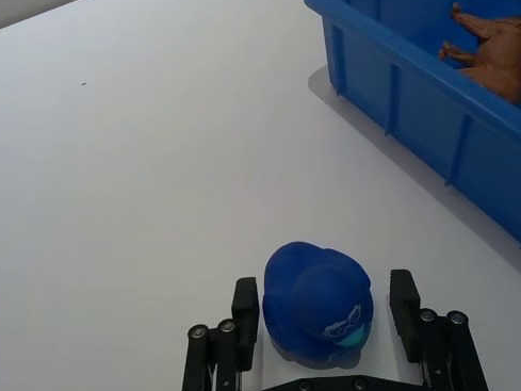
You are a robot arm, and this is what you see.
Is the blue doll near (x=315, y=299) more than 4.4in in width?

no

